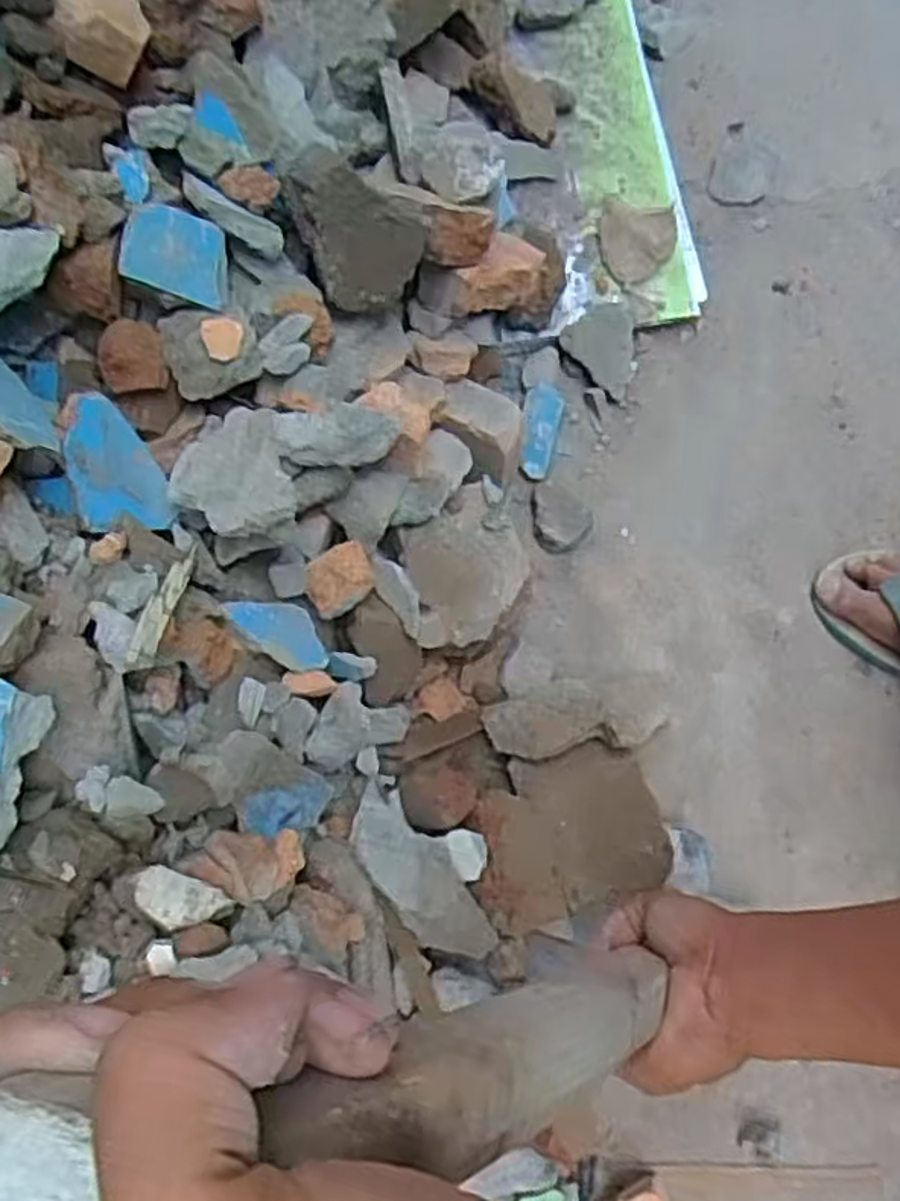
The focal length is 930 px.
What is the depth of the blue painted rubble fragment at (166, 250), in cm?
65.5
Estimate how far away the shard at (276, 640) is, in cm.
71.7
